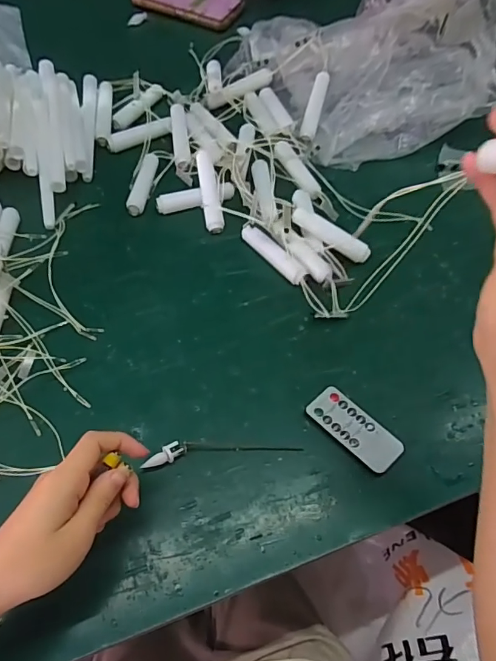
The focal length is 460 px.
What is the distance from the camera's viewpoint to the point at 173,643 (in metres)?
0.538

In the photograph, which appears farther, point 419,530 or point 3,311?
point 419,530

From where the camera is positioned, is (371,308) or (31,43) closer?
(371,308)

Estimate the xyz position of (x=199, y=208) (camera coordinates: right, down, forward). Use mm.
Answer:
(-59, -132, 549)

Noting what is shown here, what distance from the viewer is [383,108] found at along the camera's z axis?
24.40 inches

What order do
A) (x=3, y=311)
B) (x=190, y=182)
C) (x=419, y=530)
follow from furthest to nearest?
(x=419, y=530) → (x=190, y=182) → (x=3, y=311)

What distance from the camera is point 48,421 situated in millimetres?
389

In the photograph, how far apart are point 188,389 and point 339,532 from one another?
0.594 feet

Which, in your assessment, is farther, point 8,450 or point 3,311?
point 3,311

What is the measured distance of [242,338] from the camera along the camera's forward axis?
460 mm

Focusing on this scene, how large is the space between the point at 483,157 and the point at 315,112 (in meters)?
0.405

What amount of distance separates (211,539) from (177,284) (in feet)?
0.870

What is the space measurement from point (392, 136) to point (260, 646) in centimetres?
65.2

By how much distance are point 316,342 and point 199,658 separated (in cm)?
42.5

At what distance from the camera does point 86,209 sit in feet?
1.780

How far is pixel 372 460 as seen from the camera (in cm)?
39.0

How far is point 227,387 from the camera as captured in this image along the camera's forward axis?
42.7 centimetres

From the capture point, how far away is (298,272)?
497 millimetres

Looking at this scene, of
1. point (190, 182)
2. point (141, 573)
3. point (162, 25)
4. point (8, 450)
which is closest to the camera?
point (141, 573)

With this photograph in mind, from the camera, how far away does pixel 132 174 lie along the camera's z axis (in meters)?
0.583

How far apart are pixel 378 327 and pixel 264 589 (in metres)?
0.362

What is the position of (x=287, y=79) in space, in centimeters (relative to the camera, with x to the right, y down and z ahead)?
(4.6, -31.7, 67.4)

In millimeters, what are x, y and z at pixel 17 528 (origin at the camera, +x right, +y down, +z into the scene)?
(-138, 119, 247)
